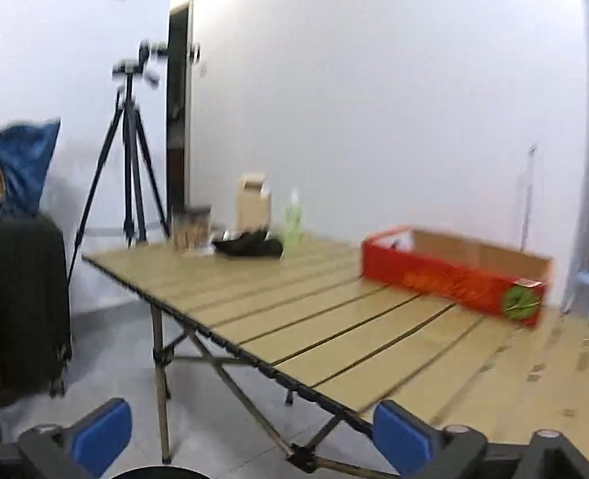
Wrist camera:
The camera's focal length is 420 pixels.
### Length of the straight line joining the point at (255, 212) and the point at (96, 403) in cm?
Approx. 72.9 cm

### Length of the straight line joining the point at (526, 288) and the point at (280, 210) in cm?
Approx. 223.7 cm

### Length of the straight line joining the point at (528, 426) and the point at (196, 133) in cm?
Approx. 336.4 cm

